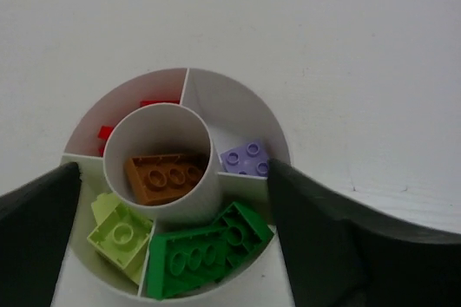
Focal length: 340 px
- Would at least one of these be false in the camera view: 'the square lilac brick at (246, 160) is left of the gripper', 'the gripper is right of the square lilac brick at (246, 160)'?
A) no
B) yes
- B
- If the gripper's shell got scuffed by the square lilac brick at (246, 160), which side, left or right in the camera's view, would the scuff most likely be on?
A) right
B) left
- A
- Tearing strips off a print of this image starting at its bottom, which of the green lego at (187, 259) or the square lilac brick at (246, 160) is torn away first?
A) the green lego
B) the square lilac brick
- A
